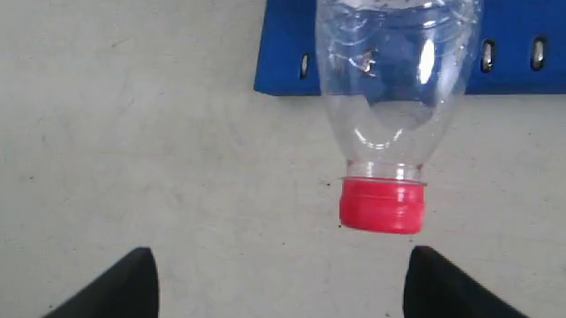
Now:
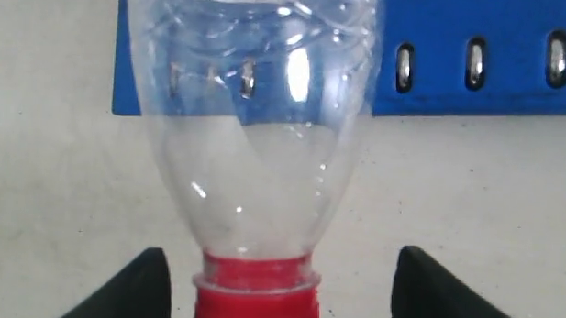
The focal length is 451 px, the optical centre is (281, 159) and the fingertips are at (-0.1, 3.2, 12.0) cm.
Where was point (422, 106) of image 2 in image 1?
[499, 82]
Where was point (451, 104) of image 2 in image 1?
[520, 80]
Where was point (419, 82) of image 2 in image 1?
[498, 66]
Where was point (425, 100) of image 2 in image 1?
[502, 77]
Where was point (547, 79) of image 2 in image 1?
out of view
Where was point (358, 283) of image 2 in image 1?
[435, 218]
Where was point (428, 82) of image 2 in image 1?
[504, 65]
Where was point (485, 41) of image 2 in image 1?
[546, 39]
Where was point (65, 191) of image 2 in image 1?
[195, 154]
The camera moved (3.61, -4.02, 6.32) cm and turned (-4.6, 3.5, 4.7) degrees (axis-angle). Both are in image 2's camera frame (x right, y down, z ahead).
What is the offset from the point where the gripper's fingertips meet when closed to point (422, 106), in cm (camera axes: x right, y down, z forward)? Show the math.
In image 1: (499, 82)
Lens distortion: small
With the camera's turn undone = (499, 82) rotated by (4.6, -3.5, -4.7) degrees = (461, 30)
Shift in y = 30 - 106 = -76 px
Pixels from centre = 30 - 159 = -129 px
Depth = (focal length * move down - pixels from centre * move ahead) / shift = (451 * (-4.02) - (-129) * 6.32) / (-76) = (-1813.02 - (-815.28)) / (-76) = -997.74 / (-76) = 13.1 cm
Right of the camera = (x - centre x) * depth / focal length = (422 - 281) * 13.1 / 451 = 4.1 cm
Down from the camera = (y - centre y) * depth / focal length = (106 - 159) * 13.1 / 451 = -1.5 cm
From the fingertips = (right, down, depth) - fingertips = (4.1, -1.5, 13.1) - (-0.1, 3.2, 12.0) = (4.2, -4.7, 1.1) cm
Would closing now pinch that exact spot? no
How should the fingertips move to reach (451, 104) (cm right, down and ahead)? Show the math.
In image 1: (520, 80)
Lens distortion: small
With the camera's turn undone = (520, 80) rotated by (4.6, -3.5, -4.7) degrees = (481, 27)
Shift in y = 27 - 104 = -77 px
Pixels from centre = 27 - 159 = -132 px
Depth = (focal length * move down - pixels from centre * move ahead) / shift = (451 * (-4.02) - (-132) * 6.32) / (-77) = (-1813.02 - (-834.24)) / (-77) = -978.78 / (-77) = 12.7 cm
Right of the camera = (x - centre x) * depth / focal length = (451 - 281) * 12.7 / 451 = 4.8 cm
Down from the camera = (y - centre y) * depth / focal length = (104 - 159) * 12.7 / 451 = -1.5 cm
From the fingertips = (right, down, depth) - fingertips = (4.8, -1.5, 12.7) - (-0.1, 3.2, 12.0) = (4.9, -4.7, 0.7) cm
Would closing now pinch that exact spot? no
